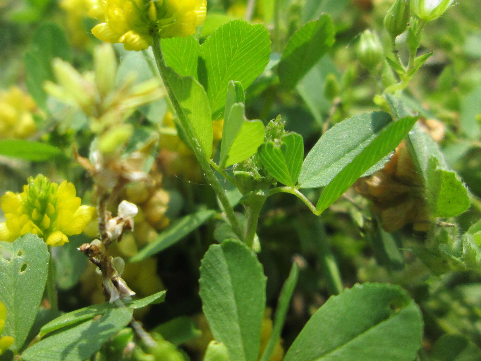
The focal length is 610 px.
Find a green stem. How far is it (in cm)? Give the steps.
Position in the image: (194, 138)
Endpoints: (153, 36), (238, 235)
Apparent size = sqrt((238 - 153)^2 + (235 - 36)^2) = 216 px
Physical size ≈ 2.3 cm
Depth = focal length * physical size / apparent size = 610 * 2.3 / 216 = 6.5 cm
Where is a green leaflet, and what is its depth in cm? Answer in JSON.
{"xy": [356, 341], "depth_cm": 6.0}
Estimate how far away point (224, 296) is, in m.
0.065
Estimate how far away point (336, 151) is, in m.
0.069
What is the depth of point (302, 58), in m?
0.079
